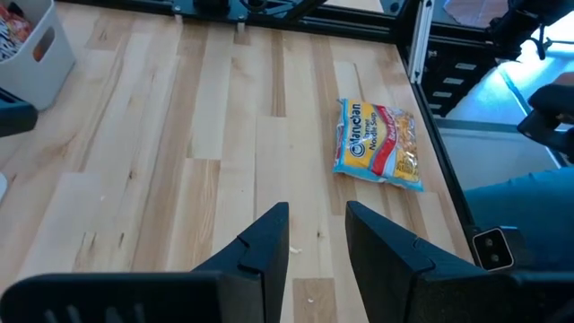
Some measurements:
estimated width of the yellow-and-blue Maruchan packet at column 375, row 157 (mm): 110
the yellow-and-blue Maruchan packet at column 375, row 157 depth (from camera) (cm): 37.5
